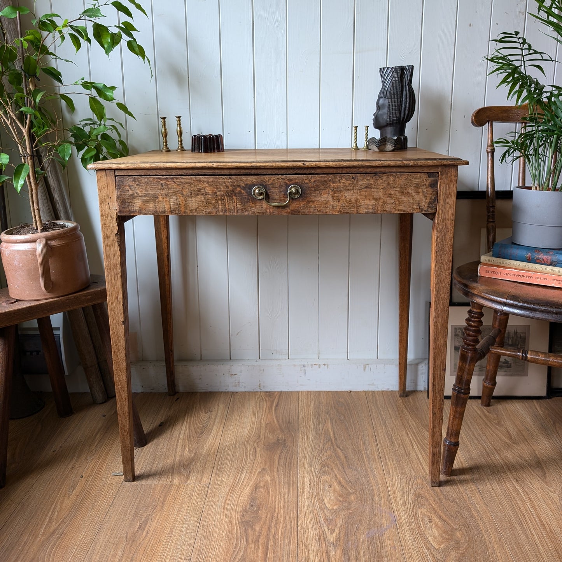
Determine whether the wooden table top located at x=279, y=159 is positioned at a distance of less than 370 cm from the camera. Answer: yes
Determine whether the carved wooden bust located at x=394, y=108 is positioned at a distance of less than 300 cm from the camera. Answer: yes
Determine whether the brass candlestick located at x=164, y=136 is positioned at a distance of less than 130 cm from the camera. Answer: no
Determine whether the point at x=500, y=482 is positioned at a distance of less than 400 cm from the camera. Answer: yes
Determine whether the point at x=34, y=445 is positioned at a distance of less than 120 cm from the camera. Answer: no
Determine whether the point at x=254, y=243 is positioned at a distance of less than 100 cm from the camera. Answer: no
